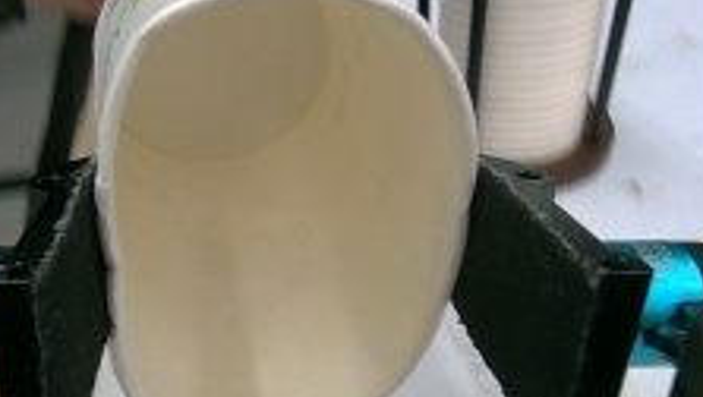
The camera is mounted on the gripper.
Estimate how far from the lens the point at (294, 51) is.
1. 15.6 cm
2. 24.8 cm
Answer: 1
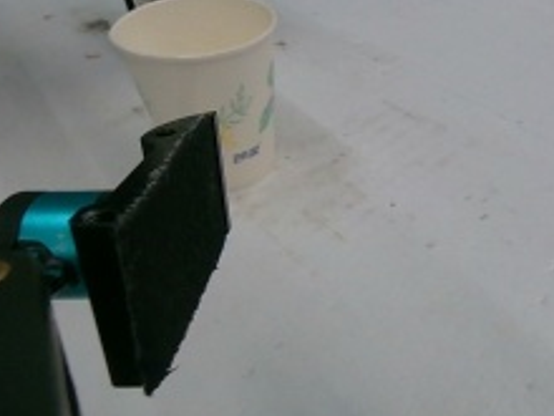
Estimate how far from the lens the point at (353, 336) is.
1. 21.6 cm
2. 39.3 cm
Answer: 1
